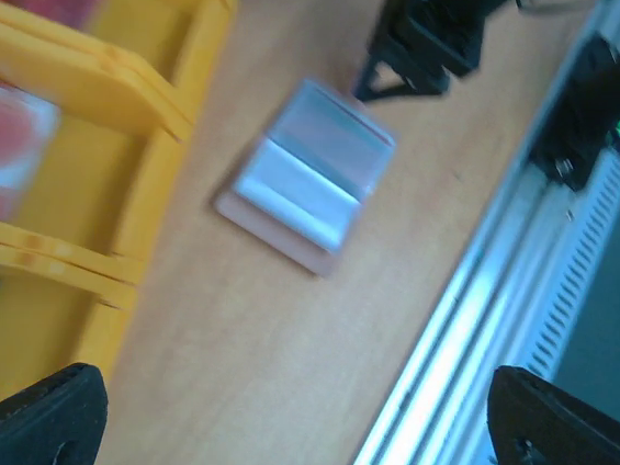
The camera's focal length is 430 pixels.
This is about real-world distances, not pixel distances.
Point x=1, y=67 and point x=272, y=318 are 24.6 centimeters apart.
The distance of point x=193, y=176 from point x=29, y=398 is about 27.1 centimeters.
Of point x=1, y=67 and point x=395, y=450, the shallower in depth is point x=1, y=67.
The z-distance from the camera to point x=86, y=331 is 24.6 centimeters.
